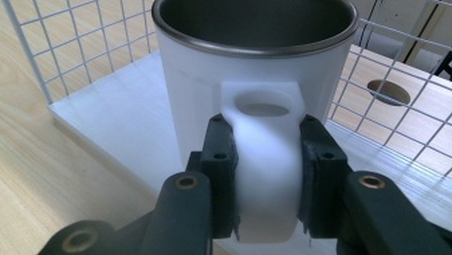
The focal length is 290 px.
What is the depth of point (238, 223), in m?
0.083
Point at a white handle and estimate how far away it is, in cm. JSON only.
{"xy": [274, 185], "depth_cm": 7.7}
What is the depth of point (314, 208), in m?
0.076
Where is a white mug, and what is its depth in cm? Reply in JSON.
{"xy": [256, 31], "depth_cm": 18.6}
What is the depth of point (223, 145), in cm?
7.8
